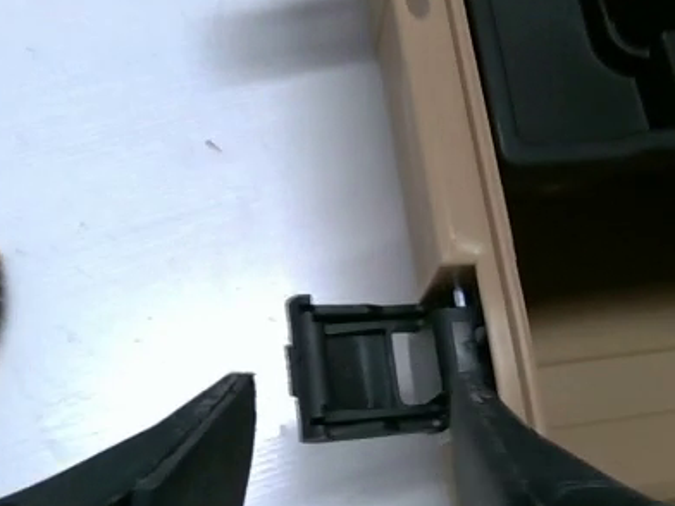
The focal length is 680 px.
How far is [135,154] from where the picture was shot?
1.364 feet

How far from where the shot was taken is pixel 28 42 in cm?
43.7

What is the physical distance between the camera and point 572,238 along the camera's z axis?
409 millimetres

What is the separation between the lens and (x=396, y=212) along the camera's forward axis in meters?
0.41

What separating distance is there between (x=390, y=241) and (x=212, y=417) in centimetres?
30.1

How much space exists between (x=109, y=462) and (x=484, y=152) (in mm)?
174

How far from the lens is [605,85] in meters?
0.31

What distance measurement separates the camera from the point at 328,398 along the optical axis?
0.23 meters

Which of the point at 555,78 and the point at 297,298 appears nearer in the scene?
the point at 297,298

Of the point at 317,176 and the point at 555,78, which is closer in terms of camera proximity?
the point at 555,78

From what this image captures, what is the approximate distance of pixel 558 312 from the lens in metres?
0.39

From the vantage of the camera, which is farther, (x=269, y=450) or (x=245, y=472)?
(x=269, y=450)

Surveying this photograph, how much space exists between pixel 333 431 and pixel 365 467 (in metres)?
0.14

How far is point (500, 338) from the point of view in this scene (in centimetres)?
21.1

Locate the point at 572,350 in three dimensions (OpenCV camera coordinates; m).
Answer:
(0.138, 0.057, 0.387)

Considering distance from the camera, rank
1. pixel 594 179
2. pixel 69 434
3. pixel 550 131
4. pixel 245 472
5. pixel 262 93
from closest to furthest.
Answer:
pixel 245 472, pixel 594 179, pixel 550 131, pixel 69 434, pixel 262 93

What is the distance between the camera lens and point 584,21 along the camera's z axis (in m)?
0.32

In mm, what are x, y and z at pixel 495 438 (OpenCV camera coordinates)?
(24, 28, 101)

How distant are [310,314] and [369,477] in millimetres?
154

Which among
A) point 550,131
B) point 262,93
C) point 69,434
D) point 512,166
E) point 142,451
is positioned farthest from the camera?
point 262,93

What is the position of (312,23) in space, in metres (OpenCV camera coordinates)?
(-0.016, -0.149, 0.459)

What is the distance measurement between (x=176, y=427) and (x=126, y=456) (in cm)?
1.5

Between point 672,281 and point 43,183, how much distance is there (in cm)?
37.9
